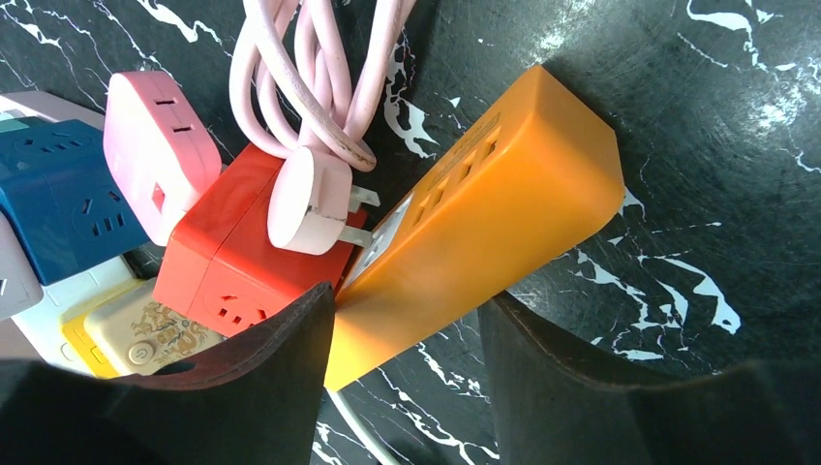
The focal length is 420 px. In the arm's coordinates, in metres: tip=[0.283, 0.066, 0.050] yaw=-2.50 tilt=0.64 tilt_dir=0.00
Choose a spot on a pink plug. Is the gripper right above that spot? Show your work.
Pink plug: pixel (315, 198)
Where the gripper would land: (405, 290)
Offset right in the picture ≈ -0.027 m
Offset up in the picture ≈ 0.034 m
Picture right, in the arm's axes = (cos(yaw), sin(yaw)) = (cos(-2.50), sin(-2.50)) = (-0.801, -0.598)
Picture up, in the arm's axes = (-sin(yaw), cos(yaw)) = (0.598, -0.801)
Move = offset right × picture right + offset up × picture up = -0.027 × (-0.801, -0.598) + 0.034 × (0.598, -0.801) = (0.042, -0.011) m
Target = tip + move = (0.283, 0.066) + (0.042, -0.011) = (0.325, 0.055) m
Distance to move = √(0.042² + (-0.011)²) = 0.043 m
Lined up (within 0.02 m)? 0.043 ≥ 0.02, so no
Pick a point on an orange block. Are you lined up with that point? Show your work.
Orange block: pixel (229, 280)
Where the gripper would land: (405, 290)
Offset right in the picture ≈ -0.055 m
Offset up in the picture ≈ 0.003 m
Picture right, in the arm's axes = (cos(yaw), sin(yaw)) = (cos(-2.50), sin(-2.50)) = (-0.801, -0.598)
Picture up, in the arm's axes = (-sin(yaw), cos(yaw)) = (0.598, -0.801)
Move = offset right × picture right + offset up × picture up = -0.055 × (-0.801, -0.598) + 0.003 × (0.598, -0.801) = (0.046, 0.030) m
Target = tip + move = (0.283, 0.066) + (0.046, 0.030) = (0.329, 0.096) m
Distance to move = √(0.046² + 0.030²) = 0.055 m
Lined up (within 0.02 m)? 0.055 ≥ 0.02, so no
